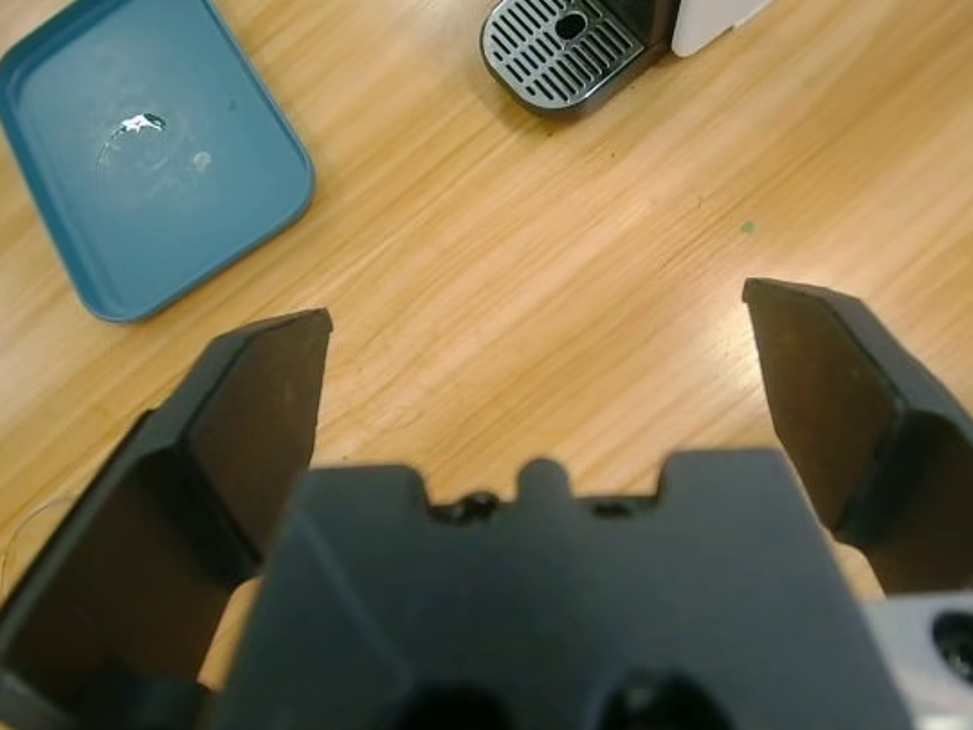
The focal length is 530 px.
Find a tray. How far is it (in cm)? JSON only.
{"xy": [161, 161], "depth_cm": 35.5}
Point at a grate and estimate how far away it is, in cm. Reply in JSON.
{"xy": [554, 44], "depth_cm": 31.8}
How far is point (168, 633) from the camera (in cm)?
7.1
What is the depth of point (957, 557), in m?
0.068
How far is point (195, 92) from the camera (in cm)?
36.0
